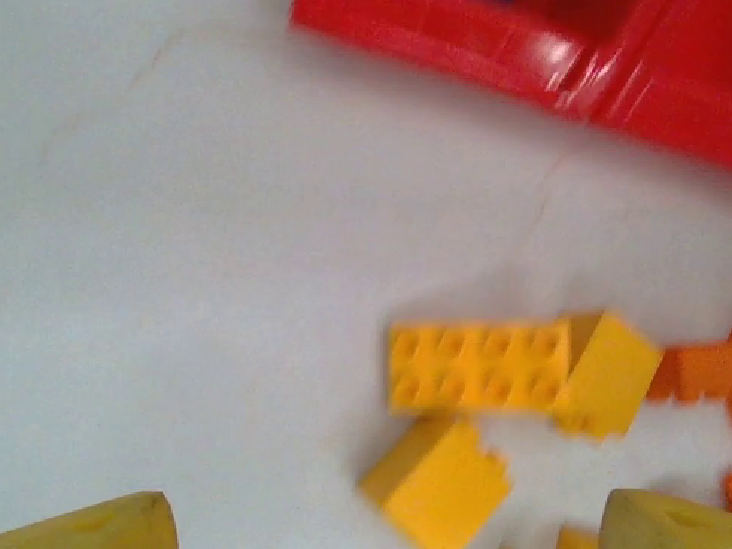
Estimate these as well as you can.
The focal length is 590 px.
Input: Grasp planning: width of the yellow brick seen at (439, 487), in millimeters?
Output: 40 millimeters
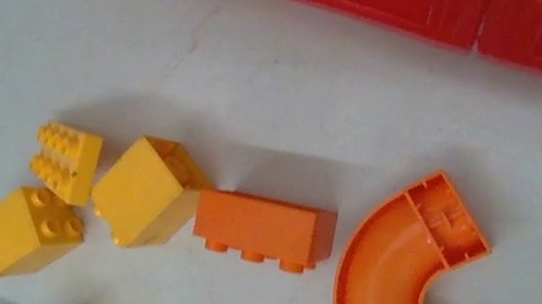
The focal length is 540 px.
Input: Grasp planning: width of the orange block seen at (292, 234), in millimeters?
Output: 24 millimeters
